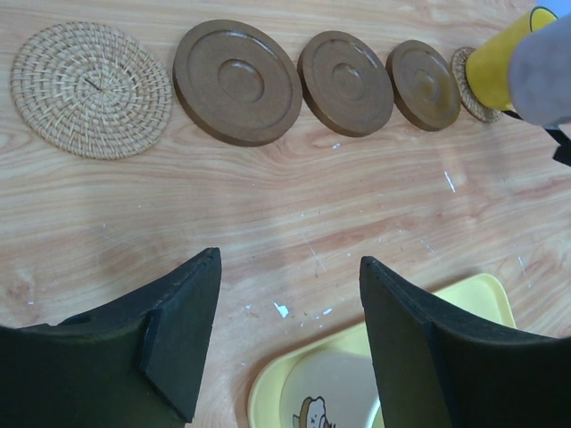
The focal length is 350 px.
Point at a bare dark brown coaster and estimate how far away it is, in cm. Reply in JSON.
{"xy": [426, 95], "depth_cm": 39.6}
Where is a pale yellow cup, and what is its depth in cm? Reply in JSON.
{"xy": [486, 64], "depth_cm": 41.7}
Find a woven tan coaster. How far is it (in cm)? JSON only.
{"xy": [92, 91], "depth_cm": 23.5}
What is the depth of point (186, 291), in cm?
10.2
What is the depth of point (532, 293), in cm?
42.6
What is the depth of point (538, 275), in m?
0.439
